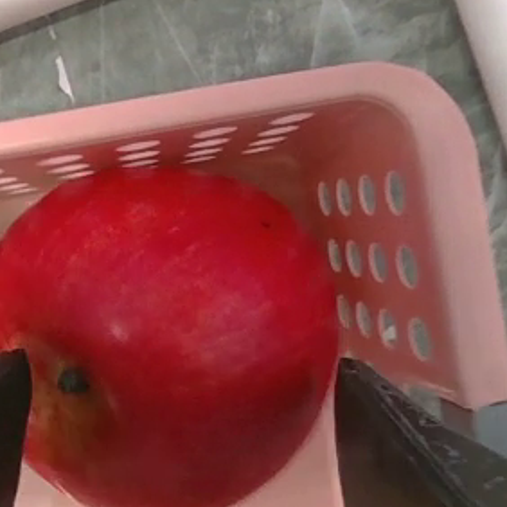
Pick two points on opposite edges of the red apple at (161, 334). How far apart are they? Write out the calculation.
Real size ≈ 7.1 cm
Opposite edges: (77, 180), (250, 494)
Size in pixels = √((250 - 77)² + (494 - 180)²) = 359 px
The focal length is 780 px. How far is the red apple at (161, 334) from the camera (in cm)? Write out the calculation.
Distance from the camera = focal length × real size / size in pixels = 780 × 7.1 / 359 = 15.4 cm
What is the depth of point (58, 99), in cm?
21.2
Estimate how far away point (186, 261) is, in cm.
14.5
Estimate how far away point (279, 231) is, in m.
0.158
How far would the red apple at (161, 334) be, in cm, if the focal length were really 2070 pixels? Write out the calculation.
Distance from the camera = focal length × real size / size in pixels = 2070 × 7.1 / 359 = 40.9 cm
